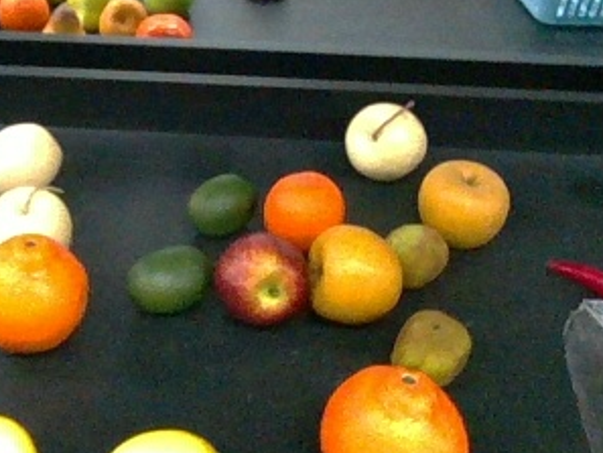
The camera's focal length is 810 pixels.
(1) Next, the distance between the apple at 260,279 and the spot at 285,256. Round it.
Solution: Best guess: 3 centimeters.
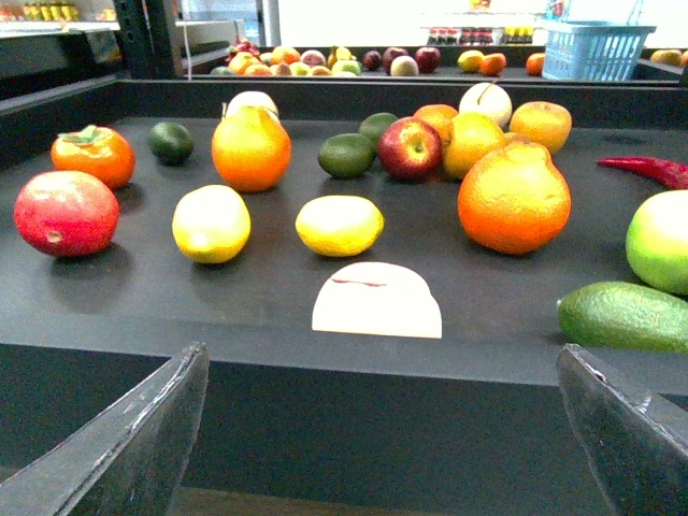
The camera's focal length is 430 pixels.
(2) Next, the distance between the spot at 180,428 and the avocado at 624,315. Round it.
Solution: Best guess: 25 centimeters.
